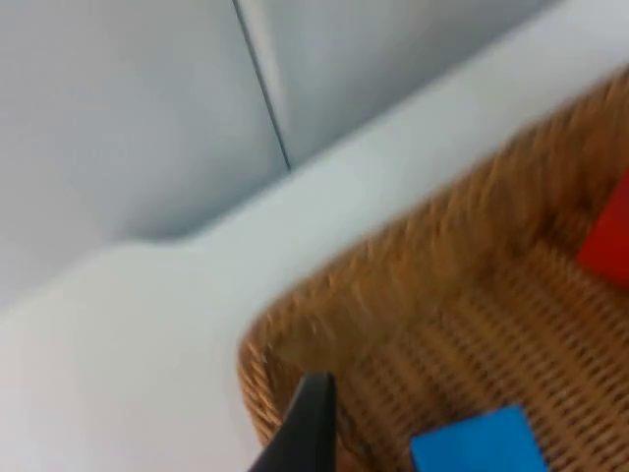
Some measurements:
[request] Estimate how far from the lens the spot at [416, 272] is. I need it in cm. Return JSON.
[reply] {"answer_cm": 31.3}
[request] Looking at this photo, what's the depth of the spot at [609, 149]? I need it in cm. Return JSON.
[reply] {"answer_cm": 33.1}
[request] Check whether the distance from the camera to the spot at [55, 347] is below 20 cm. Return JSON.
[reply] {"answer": false}
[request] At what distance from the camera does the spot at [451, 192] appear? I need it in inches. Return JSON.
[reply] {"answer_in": 11.8}
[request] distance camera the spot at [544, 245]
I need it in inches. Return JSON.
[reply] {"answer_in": 13.3}
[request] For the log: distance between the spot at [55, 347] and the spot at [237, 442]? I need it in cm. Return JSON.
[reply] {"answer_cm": 13.0}
